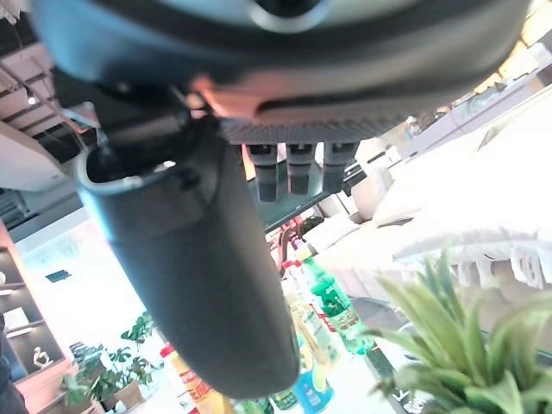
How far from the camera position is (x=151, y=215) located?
6.2cm

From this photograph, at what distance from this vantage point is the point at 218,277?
73 millimetres

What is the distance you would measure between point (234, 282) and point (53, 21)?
67 millimetres

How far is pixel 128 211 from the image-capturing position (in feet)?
0.201

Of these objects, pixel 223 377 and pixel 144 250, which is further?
pixel 223 377

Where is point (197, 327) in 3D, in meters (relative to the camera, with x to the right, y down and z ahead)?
(-0.023, 0.033, 0.077)

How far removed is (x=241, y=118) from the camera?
0.063m

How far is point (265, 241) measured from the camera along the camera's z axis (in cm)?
8.6

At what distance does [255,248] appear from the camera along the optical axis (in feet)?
0.262

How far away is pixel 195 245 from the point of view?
0.223 ft

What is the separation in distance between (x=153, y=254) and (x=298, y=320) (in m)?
0.516

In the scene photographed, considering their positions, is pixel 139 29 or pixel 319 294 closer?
pixel 139 29

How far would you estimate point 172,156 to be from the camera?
0.060m

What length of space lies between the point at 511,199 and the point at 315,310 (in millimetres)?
407

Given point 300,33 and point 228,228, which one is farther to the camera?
point 228,228

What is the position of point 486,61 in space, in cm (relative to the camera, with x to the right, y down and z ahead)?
(4.0, -2.9, 4.8)

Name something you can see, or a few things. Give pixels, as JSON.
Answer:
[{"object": "leaves", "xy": [448, 346]}]
